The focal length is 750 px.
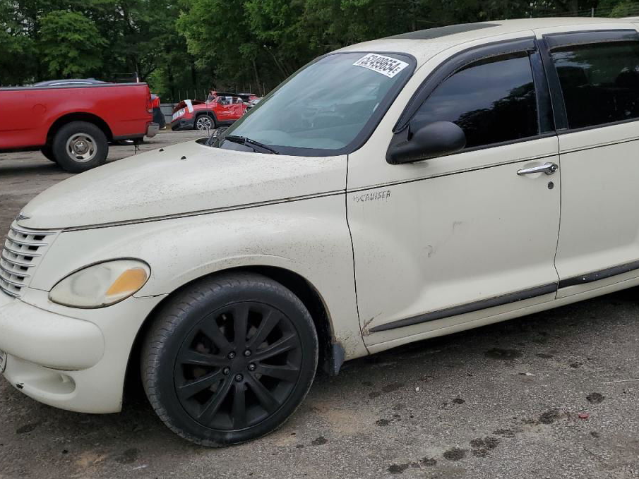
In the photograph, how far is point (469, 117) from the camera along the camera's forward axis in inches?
144

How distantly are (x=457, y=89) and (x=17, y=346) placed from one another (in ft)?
7.54

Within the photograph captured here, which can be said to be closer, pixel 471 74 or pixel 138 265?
pixel 138 265

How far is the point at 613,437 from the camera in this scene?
3.11 meters

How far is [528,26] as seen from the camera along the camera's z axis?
400 cm

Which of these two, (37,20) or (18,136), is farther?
(37,20)

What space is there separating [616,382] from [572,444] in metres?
0.70

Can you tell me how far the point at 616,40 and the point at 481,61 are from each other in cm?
94

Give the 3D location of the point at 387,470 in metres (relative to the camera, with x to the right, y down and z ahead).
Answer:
(0.27, 0.92, 2.99)

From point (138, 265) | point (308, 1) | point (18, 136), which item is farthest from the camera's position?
point (308, 1)

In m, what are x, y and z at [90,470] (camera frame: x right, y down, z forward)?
(-0.94, 0.95, 3.15)

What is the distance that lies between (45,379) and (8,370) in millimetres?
221

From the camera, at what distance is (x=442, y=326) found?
3.60m

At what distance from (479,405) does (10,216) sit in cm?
712

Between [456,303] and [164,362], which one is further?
[456,303]

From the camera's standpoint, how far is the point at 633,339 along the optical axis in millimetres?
4163

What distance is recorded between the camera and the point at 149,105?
1307 cm

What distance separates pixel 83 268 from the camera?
10.1ft

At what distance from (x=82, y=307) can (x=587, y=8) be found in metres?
25.5

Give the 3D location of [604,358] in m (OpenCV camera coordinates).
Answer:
(1.52, 0.64, 3.93)

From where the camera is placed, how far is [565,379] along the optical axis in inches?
146

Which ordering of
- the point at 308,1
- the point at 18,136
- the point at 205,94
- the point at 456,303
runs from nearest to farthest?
the point at 456,303, the point at 18,136, the point at 308,1, the point at 205,94

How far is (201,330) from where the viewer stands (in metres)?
3.07
